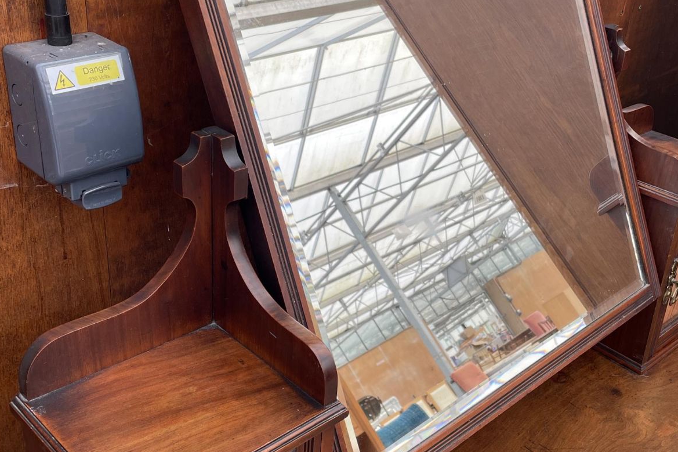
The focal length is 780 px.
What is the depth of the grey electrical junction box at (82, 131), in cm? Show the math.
Edge pixels: (86, 32), (86, 209)
Real size ≈ 21.7 cm
Size in the image = 209 - 32 = 177 px
Depth = focal length · real size / size in the image = 780 · 21.7 / 177 = 95.6 cm
